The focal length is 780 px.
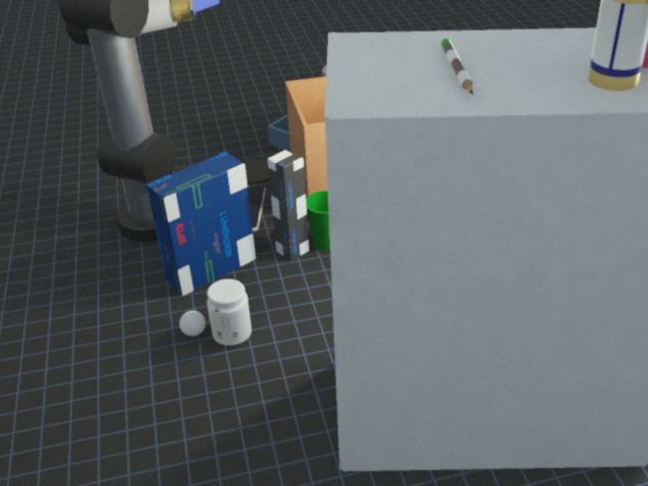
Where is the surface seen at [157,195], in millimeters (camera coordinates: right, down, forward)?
(-277, -78, 1306)

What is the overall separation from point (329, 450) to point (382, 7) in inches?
70.13

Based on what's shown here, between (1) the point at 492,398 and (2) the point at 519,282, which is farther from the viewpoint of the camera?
(1) the point at 492,398

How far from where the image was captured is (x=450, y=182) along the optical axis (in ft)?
2.637

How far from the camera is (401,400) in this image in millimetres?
1006

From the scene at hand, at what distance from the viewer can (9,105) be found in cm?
205.6

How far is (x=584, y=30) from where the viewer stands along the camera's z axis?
36.13 inches

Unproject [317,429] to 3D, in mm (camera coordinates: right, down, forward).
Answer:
(-10, 278, 1157)

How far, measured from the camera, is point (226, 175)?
4.435 ft

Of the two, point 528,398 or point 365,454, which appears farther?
point 365,454

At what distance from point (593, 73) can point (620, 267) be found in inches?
8.75

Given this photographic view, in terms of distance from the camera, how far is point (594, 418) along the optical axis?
40.17 inches

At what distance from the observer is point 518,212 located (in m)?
0.824

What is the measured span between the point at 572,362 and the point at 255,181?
92.3cm

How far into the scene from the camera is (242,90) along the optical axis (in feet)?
6.827

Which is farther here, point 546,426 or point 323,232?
point 323,232

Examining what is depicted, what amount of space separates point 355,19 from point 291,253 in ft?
4.059
